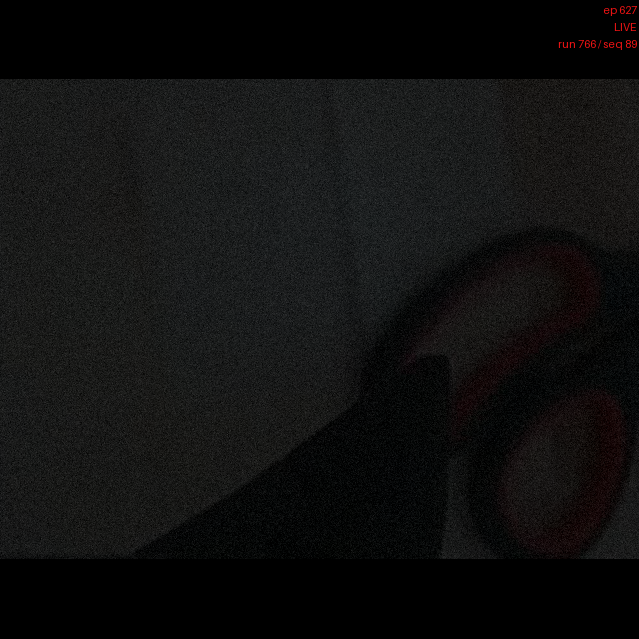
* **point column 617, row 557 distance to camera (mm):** 208
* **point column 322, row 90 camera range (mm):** 191
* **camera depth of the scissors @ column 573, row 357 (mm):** 200
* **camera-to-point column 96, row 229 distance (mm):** 177
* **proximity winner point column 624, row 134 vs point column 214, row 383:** point column 214, row 383
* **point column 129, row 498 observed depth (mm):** 177
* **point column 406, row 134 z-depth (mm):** 196
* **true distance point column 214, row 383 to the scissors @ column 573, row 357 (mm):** 85
